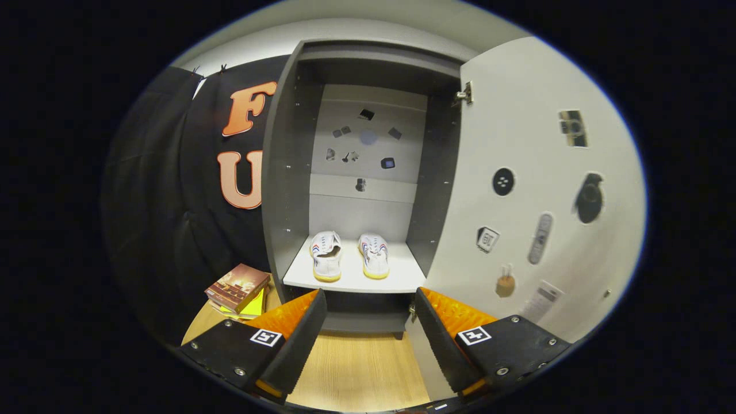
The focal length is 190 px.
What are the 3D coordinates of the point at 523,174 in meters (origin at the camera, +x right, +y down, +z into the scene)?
(0.175, -0.053, 0.163)

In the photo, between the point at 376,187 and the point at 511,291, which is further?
the point at 376,187

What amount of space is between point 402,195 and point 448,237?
0.33 meters

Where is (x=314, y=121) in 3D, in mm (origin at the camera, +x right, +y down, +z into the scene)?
(-185, -336, 508)

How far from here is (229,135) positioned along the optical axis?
2.031ft

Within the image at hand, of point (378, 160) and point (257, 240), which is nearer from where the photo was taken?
point (378, 160)

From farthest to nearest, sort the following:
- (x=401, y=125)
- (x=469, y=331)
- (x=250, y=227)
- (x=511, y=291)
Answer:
(x=250, y=227), (x=401, y=125), (x=511, y=291), (x=469, y=331)

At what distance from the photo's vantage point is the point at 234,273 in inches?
22.00

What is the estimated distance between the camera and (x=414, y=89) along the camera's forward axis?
481mm

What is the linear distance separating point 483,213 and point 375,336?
60.2 cm

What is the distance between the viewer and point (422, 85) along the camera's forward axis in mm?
422

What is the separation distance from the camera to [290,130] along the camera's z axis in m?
0.34

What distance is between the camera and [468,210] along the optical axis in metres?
0.28

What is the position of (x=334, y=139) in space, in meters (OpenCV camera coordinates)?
(-0.128, -0.286, 0.574)

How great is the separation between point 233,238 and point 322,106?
2.706 ft

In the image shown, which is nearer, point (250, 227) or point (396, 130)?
point (396, 130)

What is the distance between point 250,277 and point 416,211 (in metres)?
0.67

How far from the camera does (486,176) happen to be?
0.24 m

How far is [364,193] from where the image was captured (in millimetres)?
631

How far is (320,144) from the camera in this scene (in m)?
0.57

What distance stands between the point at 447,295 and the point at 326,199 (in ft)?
1.63

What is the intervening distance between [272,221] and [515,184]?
396 millimetres

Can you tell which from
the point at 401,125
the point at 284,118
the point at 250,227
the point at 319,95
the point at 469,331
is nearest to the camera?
the point at 469,331
